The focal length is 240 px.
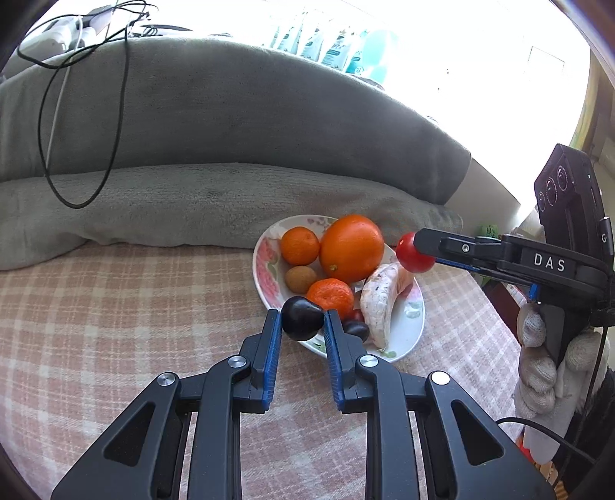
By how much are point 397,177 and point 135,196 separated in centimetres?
32.8

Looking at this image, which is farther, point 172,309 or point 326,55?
point 326,55

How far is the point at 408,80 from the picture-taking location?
0.909 meters

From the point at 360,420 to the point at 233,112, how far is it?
28.8 cm

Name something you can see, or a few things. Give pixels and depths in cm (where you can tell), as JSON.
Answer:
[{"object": "flowered white plate", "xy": [265, 265], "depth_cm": 20.0}, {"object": "small brown fruit", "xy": [301, 278], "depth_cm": 20.7}, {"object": "dark plum", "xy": [302, 318], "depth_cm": 12.1}, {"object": "grey blanket-covered cushion", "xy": [230, 134], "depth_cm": 20.1}, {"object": "red tomato", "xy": [413, 253], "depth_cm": 15.8}, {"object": "dark grape", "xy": [356, 329]}]

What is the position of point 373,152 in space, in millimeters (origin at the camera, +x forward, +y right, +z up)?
(273, 91, 131)

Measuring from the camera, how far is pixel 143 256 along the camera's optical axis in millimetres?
192

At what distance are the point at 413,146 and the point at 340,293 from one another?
0.795 feet

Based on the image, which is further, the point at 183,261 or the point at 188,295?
the point at 183,261

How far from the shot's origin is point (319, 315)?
0.124m

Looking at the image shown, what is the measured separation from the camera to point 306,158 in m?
0.250

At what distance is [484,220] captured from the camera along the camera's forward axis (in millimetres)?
560

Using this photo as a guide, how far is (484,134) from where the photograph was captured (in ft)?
3.830

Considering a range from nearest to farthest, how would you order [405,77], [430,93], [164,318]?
[164,318] → [405,77] → [430,93]

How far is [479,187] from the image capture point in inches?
16.88

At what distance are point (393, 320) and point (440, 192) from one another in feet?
0.952

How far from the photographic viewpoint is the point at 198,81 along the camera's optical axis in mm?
150

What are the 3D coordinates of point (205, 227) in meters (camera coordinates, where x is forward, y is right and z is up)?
(0.205, -0.090, 0.026)
